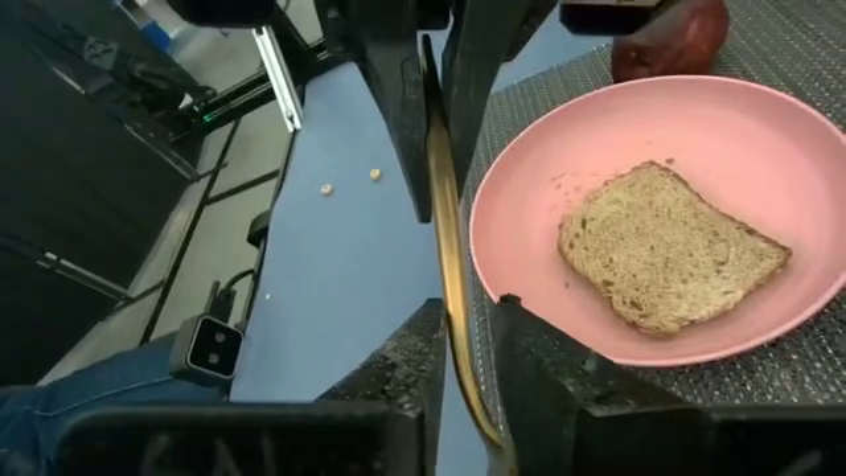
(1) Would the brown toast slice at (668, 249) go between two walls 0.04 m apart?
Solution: No.
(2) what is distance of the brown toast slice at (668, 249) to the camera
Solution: It's 229 mm away.
